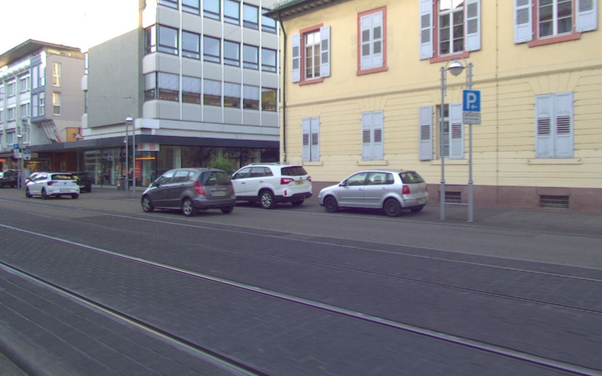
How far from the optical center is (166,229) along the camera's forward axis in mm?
10937

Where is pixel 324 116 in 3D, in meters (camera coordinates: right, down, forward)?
(1.11, -3.19, 20.63)

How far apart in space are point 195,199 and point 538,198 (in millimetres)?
11097

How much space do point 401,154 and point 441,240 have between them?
8.64 meters

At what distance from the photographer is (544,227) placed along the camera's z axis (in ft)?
36.0

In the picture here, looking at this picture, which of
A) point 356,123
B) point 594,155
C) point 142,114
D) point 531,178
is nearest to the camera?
point 594,155

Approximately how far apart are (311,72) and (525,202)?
437 inches

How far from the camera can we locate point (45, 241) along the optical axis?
375 inches

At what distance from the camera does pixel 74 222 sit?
12.9 meters

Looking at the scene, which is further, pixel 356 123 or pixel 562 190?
pixel 356 123

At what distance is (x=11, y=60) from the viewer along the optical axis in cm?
5481

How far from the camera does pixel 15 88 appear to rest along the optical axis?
53.0 meters

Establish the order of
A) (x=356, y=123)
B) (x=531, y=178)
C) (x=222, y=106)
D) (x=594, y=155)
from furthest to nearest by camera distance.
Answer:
1. (x=222, y=106)
2. (x=356, y=123)
3. (x=531, y=178)
4. (x=594, y=155)

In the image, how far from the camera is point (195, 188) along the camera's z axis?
14.8 m

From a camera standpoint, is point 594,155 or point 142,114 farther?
point 142,114

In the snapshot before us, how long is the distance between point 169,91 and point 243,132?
6.68 meters

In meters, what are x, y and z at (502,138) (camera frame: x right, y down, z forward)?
(6.89, -1.63, 15.20)

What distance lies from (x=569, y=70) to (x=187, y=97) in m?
25.8

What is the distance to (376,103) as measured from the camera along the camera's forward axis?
61.2 ft

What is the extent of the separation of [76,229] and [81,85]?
4154 cm

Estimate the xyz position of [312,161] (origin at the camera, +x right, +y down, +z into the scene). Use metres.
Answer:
(0.55, -1.19, 21.24)

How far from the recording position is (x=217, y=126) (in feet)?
114

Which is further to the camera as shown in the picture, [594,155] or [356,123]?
[356,123]
